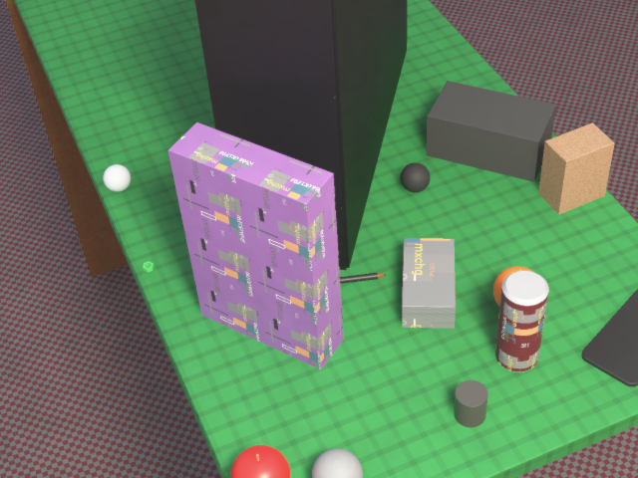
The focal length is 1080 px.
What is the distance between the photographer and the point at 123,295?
2600 mm

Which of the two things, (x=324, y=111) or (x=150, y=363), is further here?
(x=150, y=363)

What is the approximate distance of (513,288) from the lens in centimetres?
124.1

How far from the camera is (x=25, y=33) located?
7.019 feet

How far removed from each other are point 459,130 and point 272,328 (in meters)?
0.424

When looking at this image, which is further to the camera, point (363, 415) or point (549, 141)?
point (549, 141)

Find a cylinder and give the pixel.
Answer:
(471, 403)

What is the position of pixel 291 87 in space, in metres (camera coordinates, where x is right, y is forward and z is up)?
(-0.032, 1.248, 0.175)

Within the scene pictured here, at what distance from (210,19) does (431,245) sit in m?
0.428

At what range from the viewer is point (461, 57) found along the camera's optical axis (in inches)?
69.71

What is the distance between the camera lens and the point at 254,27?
3.930 ft

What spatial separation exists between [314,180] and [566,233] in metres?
0.474

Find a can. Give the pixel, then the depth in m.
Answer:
[520, 321], 1.249 m

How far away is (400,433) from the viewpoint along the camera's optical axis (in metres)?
1.271

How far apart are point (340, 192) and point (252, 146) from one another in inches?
7.30

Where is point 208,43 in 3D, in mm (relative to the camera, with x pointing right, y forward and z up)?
(-125, 1228, 222)

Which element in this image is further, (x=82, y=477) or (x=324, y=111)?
(x=82, y=477)

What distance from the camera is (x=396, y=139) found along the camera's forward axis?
64.42 inches

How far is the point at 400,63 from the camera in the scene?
68.12 inches

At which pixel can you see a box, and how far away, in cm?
[261, 242], 122.8 cm
